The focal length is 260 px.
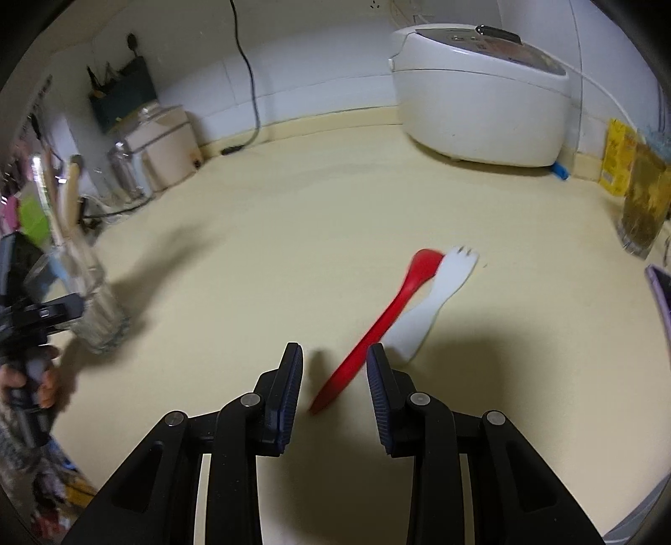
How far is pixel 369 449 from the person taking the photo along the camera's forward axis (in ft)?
0.35

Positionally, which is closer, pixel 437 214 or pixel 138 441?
pixel 138 441

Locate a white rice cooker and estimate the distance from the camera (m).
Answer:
(478, 92), 0.183 m

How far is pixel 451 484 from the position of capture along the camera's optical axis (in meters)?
0.04

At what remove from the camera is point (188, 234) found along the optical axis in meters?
0.30

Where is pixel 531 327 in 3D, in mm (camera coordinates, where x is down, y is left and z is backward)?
(26, -127, -127)

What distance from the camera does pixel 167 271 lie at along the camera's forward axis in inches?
9.96

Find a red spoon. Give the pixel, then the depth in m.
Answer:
(378, 327), 0.153 m

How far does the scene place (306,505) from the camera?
0.296 feet

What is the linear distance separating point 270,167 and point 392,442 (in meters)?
0.45

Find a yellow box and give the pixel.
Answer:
(617, 155)

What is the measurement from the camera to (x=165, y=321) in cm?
19.6

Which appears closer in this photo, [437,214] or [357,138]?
[437,214]

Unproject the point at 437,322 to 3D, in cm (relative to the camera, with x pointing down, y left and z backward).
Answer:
(2.2, -6.5, -14.9)

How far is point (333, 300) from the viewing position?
0.584 ft

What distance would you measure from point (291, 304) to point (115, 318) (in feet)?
0.60

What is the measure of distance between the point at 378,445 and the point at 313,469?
0.113 feet

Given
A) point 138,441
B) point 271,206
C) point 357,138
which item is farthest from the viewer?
point 357,138

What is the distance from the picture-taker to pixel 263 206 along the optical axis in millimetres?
305

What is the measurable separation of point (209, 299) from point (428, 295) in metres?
0.17

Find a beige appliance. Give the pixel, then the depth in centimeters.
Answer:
(164,147), 43.9 centimeters

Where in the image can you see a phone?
[661, 294]

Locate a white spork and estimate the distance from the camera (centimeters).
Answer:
(436, 294), 16.1 centimeters
